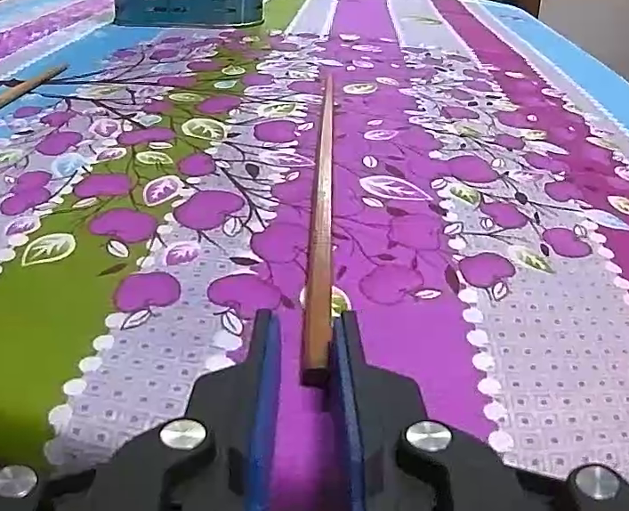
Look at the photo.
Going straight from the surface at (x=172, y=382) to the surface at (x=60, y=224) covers 86 millimeters.
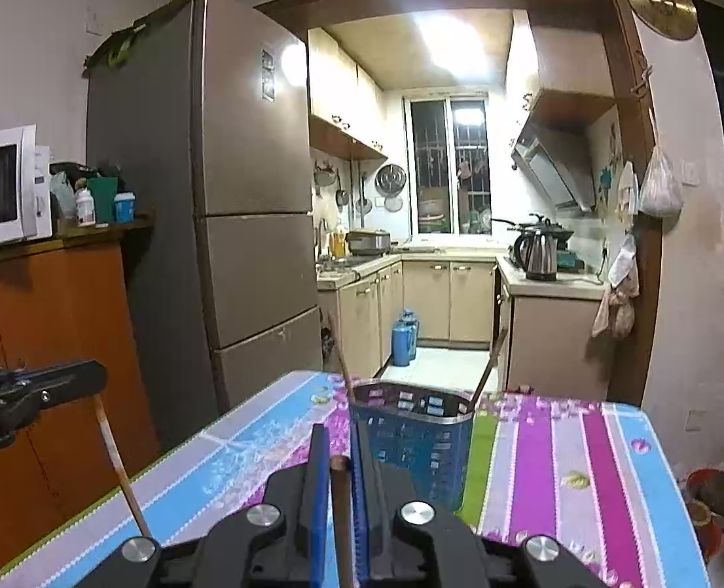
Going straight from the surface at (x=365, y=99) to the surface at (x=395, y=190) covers 940 millimeters.
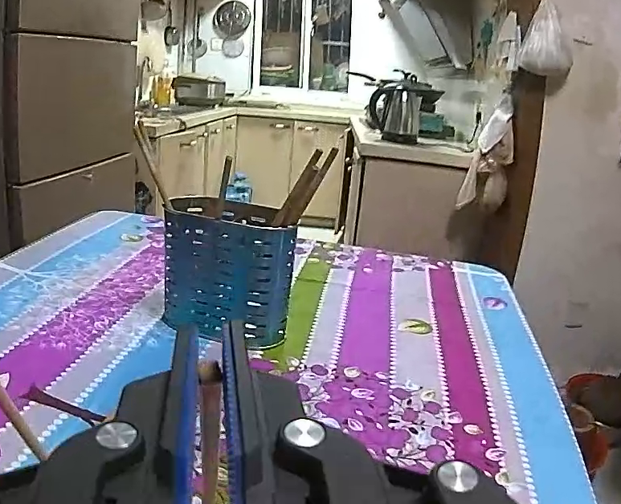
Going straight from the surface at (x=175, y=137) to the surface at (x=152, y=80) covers 1088 millimeters.
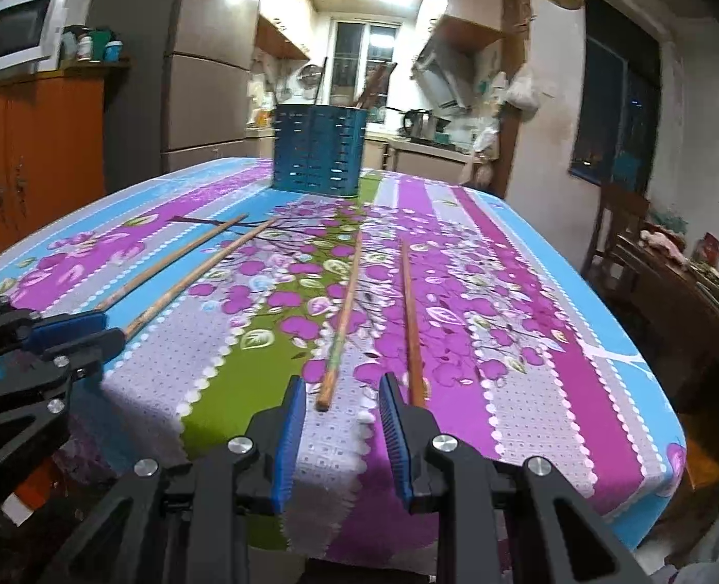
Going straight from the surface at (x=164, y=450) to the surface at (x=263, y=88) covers 3424 millimeters.
